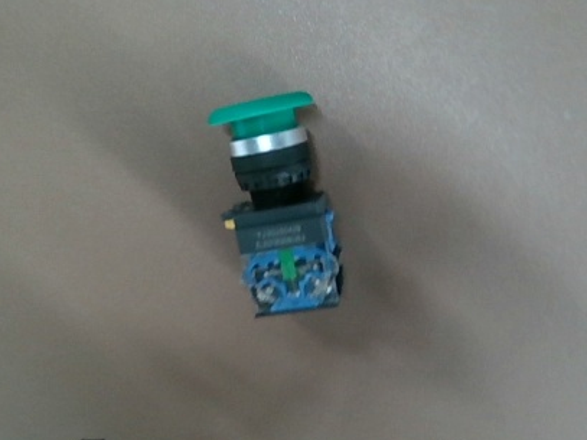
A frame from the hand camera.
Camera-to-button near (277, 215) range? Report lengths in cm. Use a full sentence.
The button near (277, 215) has a depth from the camera of 19.8 cm.
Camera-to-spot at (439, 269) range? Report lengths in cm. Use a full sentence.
The spot at (439, 269) has a depth from the camera of 22.1 cm.
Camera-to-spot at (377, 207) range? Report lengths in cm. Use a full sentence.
The spot at (377, 207) has a depth from the camera of 22.1 cm.
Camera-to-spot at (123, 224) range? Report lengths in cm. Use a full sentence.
The spot at (123, 224) has a depth from the camera of 23.6 cm.
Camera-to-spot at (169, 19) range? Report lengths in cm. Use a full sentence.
The spot at (169, 19) has a depth from the camera of 22.0 cm.
